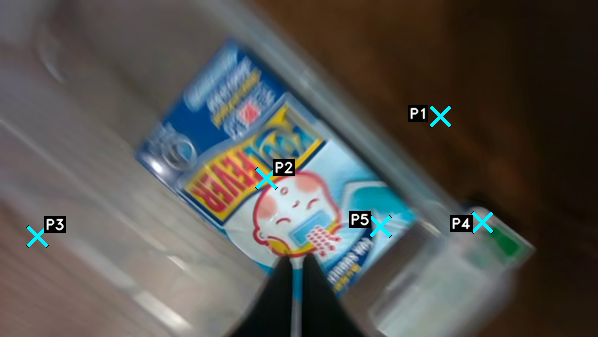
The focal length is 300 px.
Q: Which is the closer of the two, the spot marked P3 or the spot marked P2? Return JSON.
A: {"value": "spot marked P2"}
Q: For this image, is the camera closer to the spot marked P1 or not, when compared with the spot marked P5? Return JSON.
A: {"value": false}
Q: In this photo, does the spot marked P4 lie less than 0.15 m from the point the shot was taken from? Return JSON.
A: {"value": false}
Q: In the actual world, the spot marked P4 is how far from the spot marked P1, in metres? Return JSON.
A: {"value_m": 0.084}
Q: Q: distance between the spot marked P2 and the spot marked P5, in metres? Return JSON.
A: {"value_m": 0.079}
